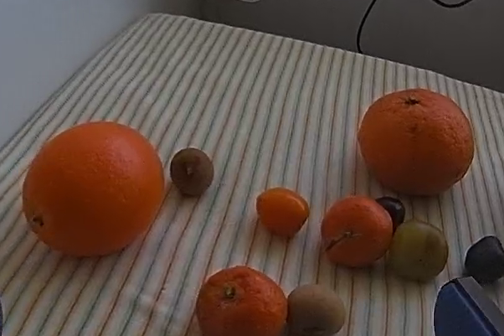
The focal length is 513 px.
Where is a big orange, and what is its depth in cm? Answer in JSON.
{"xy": [92, 200], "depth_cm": 22.9}
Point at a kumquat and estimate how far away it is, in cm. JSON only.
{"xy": [282, 210], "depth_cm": 26.8}
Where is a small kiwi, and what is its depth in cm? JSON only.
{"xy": [191, 169], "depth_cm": 29.0}
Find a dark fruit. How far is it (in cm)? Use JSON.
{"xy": [487, 260], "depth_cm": 24.4}
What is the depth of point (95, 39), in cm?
42.2
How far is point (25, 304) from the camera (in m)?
0.225
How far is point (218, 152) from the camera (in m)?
0.328
